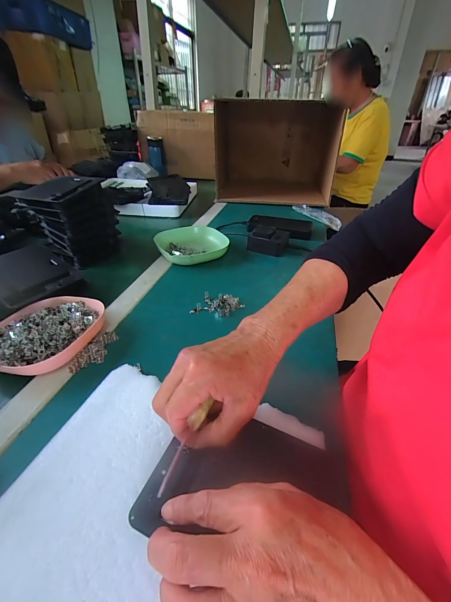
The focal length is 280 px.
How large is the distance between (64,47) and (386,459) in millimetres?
2363

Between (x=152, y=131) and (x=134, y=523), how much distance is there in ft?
4.020

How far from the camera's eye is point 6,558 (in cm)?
18.7

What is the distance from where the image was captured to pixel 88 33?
1.764 meters

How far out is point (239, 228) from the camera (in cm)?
72.6

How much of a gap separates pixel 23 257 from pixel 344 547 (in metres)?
0.539

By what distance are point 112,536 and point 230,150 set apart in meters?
1.033

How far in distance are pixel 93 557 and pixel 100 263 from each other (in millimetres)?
485

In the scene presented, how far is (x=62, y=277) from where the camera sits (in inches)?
17.54

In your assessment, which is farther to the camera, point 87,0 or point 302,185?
point 87,0

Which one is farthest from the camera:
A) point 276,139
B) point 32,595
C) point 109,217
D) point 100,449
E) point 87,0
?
point 87,0

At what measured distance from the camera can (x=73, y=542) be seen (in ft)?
0.640

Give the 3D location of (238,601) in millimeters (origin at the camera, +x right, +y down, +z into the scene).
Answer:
(7, 148, 140)

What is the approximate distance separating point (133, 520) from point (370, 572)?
148 millimetres

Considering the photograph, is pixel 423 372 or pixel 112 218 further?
pixel 112 218

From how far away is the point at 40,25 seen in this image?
154.5cm

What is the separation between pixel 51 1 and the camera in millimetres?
1478

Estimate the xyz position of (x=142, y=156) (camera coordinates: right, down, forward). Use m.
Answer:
(-0.352, -0.612, 1.200)

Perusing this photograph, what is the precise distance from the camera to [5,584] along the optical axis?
0.177 m

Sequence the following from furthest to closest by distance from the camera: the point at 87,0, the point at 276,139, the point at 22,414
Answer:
1. the point at 87,0
2. the point at 276,139
3. the point at 22,414

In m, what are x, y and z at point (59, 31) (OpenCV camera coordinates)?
(-0.952, -1.541, 1.622)

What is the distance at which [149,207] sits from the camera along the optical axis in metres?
0.786

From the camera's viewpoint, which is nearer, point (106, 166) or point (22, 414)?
point (22, 414)
